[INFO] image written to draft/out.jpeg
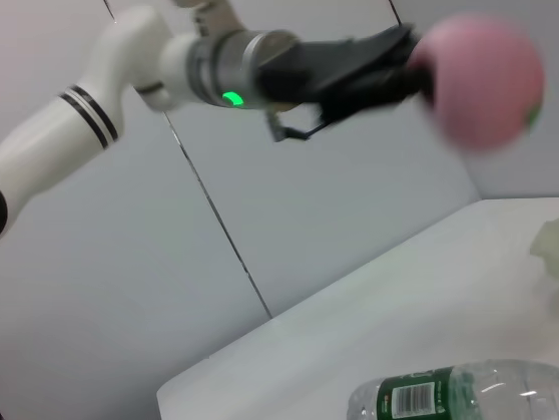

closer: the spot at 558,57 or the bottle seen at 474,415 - The bottle seen at 474,415
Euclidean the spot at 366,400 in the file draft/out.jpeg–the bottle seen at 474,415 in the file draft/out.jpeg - 8 cm
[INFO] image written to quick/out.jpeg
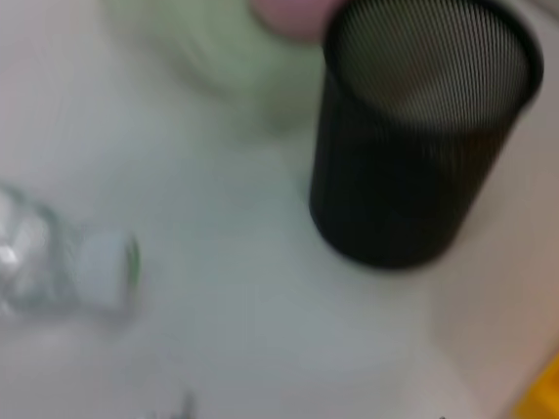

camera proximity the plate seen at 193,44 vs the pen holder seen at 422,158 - The pen holder
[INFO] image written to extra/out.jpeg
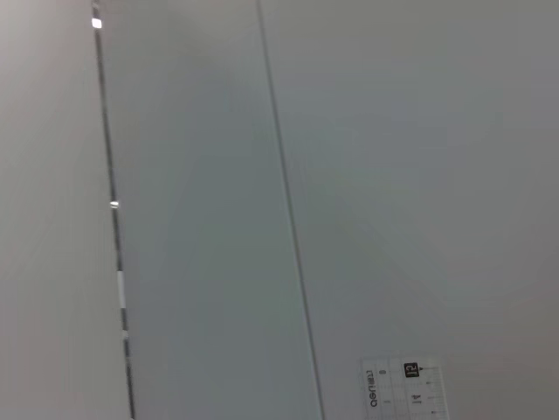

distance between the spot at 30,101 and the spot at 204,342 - 41 cm
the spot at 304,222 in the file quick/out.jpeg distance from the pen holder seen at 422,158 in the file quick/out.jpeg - 11 cm
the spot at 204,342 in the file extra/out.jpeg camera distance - 60 cm
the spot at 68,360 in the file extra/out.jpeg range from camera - 72 cm
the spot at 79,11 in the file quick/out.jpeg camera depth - 41 cm
